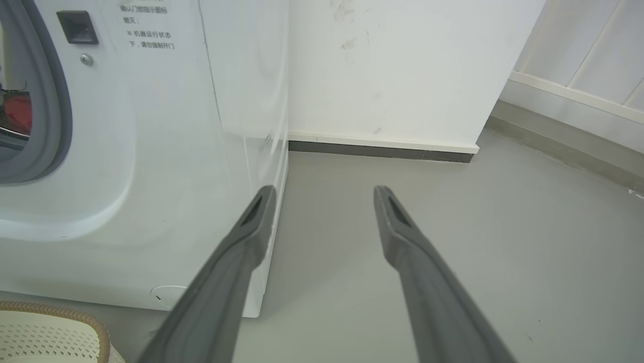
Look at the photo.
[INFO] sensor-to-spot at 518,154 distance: 101.1 cm
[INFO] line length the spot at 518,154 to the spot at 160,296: 128.4 cm
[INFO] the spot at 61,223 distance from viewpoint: 30.8 cm
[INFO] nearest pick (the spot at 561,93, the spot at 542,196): The spot at 542,196
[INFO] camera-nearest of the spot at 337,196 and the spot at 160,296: The spot at 160,296
